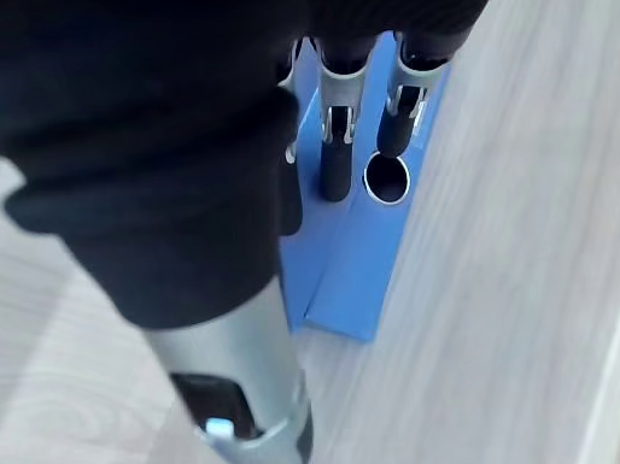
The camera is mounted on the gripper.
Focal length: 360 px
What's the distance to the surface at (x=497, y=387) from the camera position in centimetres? approx. 12.3 cm
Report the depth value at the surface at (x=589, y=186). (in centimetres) approx. 13.2 cm
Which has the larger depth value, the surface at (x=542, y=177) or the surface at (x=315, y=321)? the surface at (x=315, y=321)
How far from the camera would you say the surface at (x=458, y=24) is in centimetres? approx. 8.2 cm
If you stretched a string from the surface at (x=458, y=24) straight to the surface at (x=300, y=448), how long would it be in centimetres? approx. 10.0 cm
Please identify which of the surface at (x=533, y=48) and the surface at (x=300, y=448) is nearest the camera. the surface at (x=300, y=448)
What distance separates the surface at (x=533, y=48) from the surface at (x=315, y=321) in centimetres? approx. 17.0 cm
